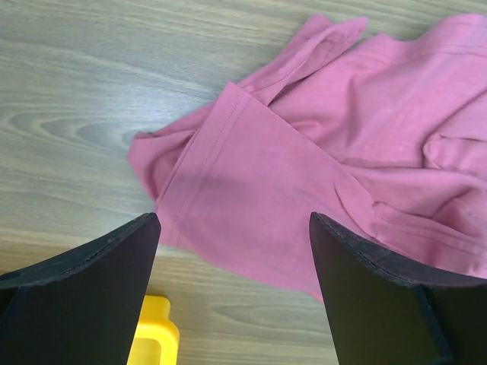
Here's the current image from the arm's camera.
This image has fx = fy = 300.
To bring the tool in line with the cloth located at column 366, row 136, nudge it right.
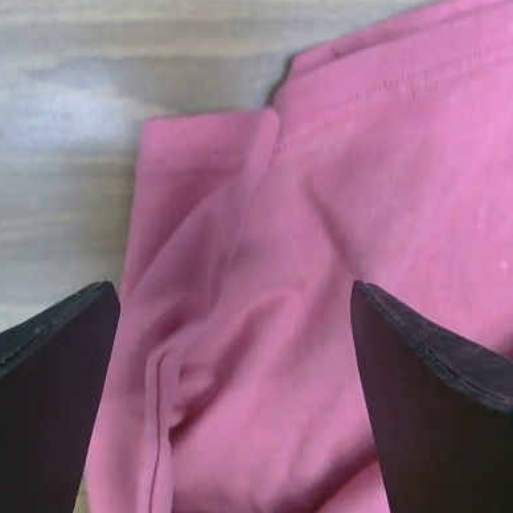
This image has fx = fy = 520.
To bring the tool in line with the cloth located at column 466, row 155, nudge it right.
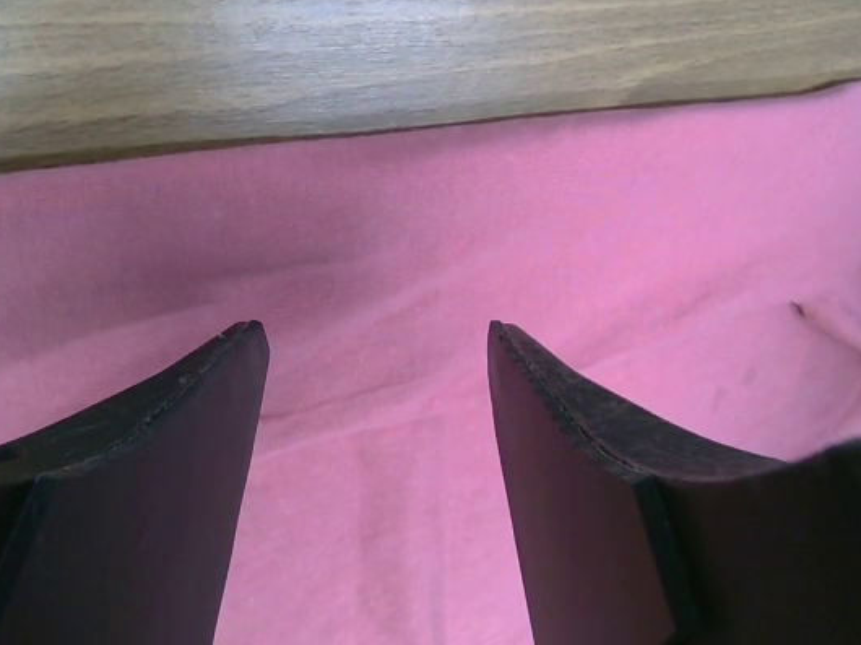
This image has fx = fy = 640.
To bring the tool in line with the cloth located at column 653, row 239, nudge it right.
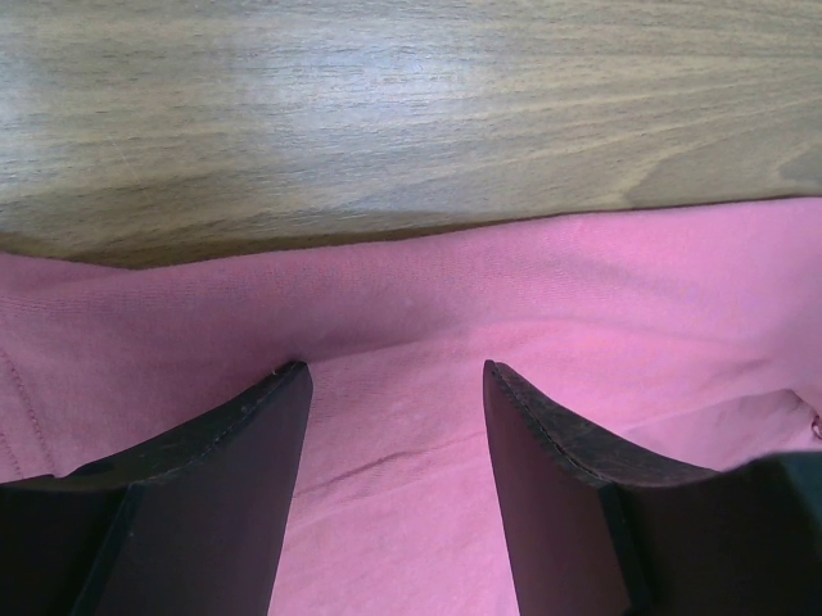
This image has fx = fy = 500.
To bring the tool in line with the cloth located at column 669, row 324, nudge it right.
